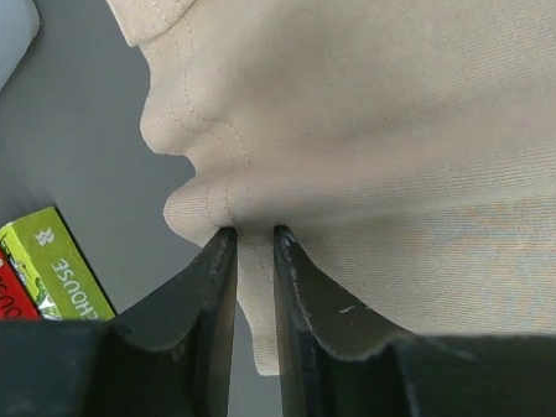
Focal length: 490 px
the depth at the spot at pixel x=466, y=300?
Close to 12.5 centimeters.
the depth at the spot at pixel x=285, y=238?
Close to 13.3 centimeters.
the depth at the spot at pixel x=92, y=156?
Close to 19.1 centimeters.
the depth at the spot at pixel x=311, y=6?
Close to 11.8 centimeters.
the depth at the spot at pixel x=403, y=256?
Close to 13.1 centimeters.
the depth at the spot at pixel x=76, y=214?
Close to 21.1 centimeters.
